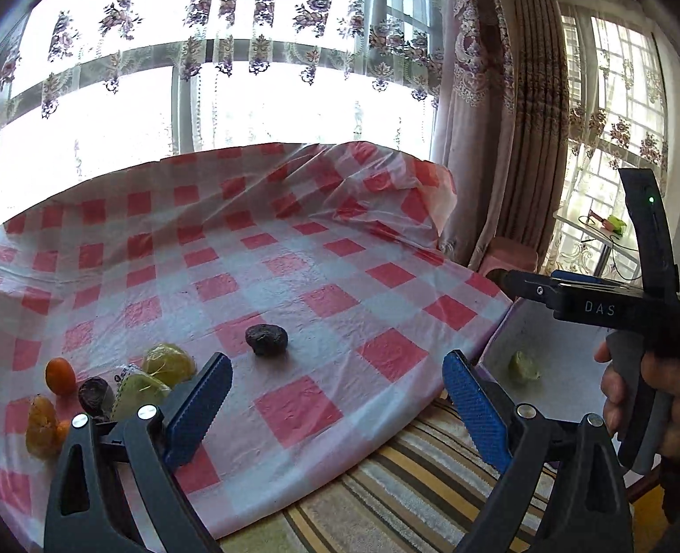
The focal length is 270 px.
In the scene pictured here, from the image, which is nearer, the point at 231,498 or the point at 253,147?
the point at 231,498

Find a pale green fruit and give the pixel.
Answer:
(523, 368)

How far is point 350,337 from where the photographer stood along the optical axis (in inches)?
11.22

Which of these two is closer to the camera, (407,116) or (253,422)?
(253,422)

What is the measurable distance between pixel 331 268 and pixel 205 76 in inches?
23.61

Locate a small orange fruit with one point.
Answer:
(60, 375)

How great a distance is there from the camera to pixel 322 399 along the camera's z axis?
8.54 inches

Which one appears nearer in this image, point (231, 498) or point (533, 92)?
point (231, 498)

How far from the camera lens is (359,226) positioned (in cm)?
54.9

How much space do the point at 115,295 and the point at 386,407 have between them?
40.7 centimetres

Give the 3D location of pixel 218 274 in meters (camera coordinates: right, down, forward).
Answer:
(-0.181, -0.004, 0.382)

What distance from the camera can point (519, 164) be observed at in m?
1.241

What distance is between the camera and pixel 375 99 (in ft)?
2.766

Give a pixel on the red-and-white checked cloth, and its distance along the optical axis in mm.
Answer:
[319,305], 330 mm

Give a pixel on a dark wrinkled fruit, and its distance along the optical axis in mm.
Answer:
[266, 339], 239 mm

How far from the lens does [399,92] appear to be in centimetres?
88.7

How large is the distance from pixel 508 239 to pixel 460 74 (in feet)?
2.797

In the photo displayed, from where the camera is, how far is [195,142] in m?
0.595

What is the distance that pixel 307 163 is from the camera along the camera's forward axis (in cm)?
58.7

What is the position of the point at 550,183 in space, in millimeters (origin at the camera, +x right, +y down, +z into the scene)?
(1167, -521, 1113)

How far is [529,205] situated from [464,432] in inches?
61.33
